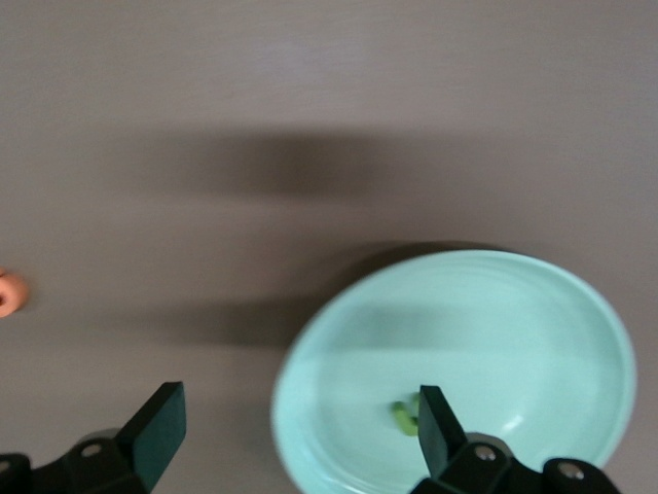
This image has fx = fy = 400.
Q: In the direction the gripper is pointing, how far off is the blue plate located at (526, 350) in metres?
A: ~0.068 m
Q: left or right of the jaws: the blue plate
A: Right
